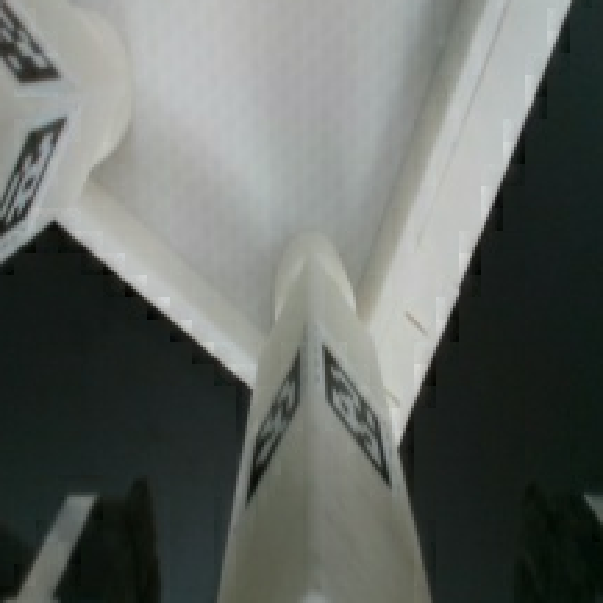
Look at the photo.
Prompt: Can you tell how far the spot at x=51, y=465 is from the camera (inches)? Round it. Leave out the unit.
Response: 8

Prompt: Does the camera see the spot at x=307, y=343 from a shorter distance than the spot at x=437, y=401?
Response: yep

Prompt: If I'm looking through this camera, how far away is the spot at x=598, y=101 (inches)? Round it. Leave out the unit.
Response: 8

Prompt: depth of the spot at x=482, y=73
Report lengths in inches. Round it. Leave out the unit.
Response: 6

Prompt: Depth reading at the spot at x=168, y=498 (inches)? Round it. Leave out the unit.
Response: 8

